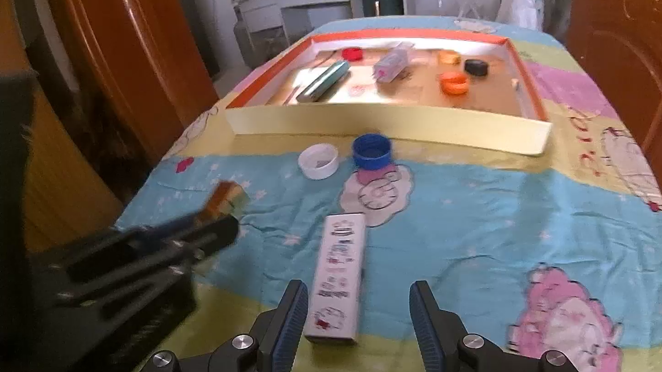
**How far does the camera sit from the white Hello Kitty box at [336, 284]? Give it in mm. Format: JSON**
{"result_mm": 143}

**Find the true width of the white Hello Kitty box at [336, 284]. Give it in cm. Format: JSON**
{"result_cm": 2.5}

